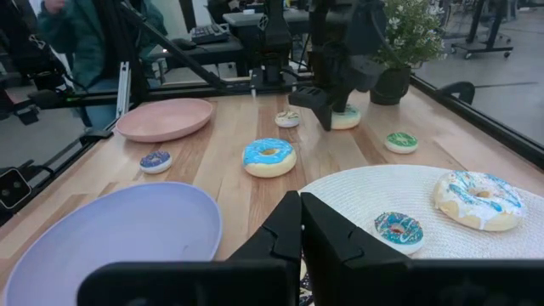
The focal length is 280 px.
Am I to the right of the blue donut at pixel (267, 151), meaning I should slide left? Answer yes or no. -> Yes.
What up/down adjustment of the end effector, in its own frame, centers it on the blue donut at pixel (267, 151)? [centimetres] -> 8.7 centimetres down.
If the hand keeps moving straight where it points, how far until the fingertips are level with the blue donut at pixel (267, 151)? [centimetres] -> 30.6 centimetres.
